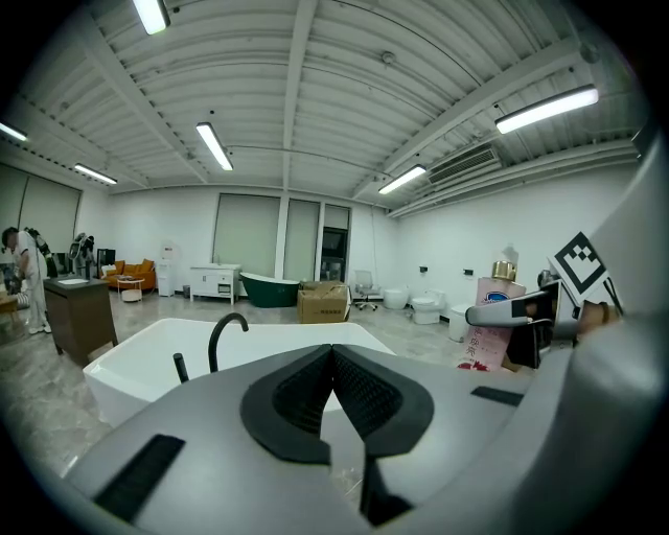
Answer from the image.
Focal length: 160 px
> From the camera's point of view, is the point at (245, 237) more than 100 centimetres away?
Yes
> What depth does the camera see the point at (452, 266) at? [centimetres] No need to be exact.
Approximately 275 centimetres
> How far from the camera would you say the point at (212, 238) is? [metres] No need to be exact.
Approximately 3.24 metres
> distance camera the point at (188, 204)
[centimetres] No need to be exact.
Approximately 298 centimetres
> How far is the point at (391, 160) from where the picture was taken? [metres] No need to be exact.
Approximately 2.22 metres
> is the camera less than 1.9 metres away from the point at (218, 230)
No
